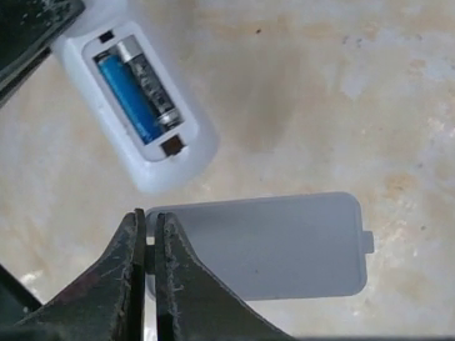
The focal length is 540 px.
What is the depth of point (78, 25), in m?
0.242
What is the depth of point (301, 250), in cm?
14.7
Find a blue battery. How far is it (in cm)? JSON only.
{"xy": [118, 76], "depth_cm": 24.5}
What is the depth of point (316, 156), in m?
0.288
